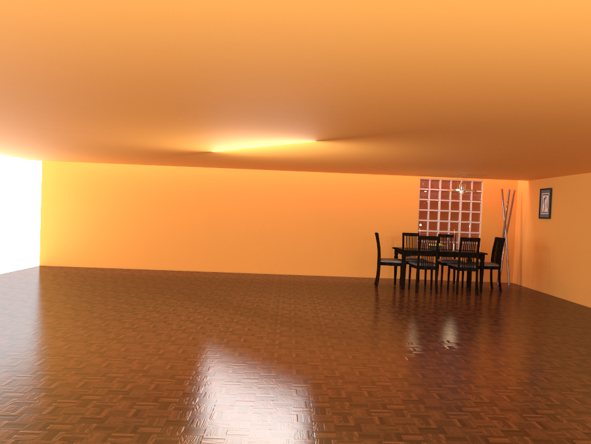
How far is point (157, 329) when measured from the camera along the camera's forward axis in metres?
4.82

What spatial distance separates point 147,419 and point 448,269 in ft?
20.2

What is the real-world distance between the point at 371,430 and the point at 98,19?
7.14 ft

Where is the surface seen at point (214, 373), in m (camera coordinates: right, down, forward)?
(-0.52, 0.98, 3.59)

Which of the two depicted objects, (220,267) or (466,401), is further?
(220,267)

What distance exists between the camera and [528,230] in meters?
8.92

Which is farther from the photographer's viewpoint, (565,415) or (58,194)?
(58,194)

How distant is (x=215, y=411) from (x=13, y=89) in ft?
7.22

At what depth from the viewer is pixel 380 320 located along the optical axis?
5602 millimetres

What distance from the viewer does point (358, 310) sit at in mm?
6181

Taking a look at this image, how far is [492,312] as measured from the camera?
21.0 ft

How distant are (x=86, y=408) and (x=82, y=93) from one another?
1.79 metres

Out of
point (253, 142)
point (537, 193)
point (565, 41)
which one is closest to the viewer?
point (565, 41)

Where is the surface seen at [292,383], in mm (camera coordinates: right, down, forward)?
(-17, 1000, 3452)

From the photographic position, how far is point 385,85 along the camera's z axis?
9.21 feet

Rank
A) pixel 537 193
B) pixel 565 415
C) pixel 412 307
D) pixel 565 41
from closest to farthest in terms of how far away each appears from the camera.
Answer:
pixel 565 41 < pixel 565 415 < pixel 412 307 < pixel 537 193

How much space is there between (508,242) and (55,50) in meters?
8.49

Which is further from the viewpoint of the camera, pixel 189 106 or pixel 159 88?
pixel 189 106

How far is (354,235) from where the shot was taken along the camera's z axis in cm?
941

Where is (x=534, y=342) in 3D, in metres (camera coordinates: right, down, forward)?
(2.09, 1.06, 4.84)

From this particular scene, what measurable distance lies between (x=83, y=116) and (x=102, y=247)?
553 centimetres

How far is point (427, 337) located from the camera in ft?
16.1

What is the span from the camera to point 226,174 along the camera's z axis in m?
9.37
